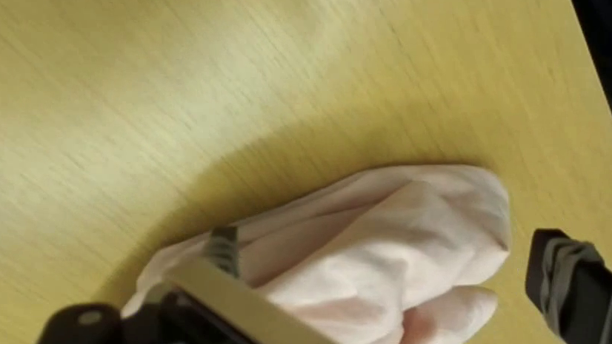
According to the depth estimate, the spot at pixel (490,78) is 27.1 centimetres from the camera.
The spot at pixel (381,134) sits 27.1 centimetres from the camera.
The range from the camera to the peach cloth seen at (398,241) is 23.6 centimetres.
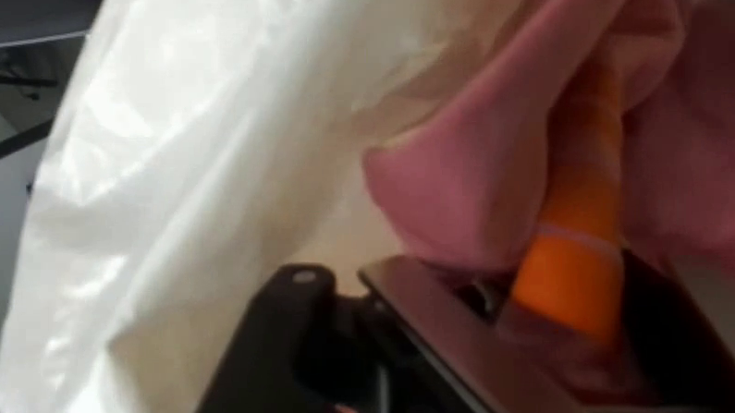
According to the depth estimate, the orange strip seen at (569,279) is 12.5 centimetres from the camera.
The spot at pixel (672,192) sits 17.2 centimetres from the camera.
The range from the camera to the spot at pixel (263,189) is 14.8 centimetres.
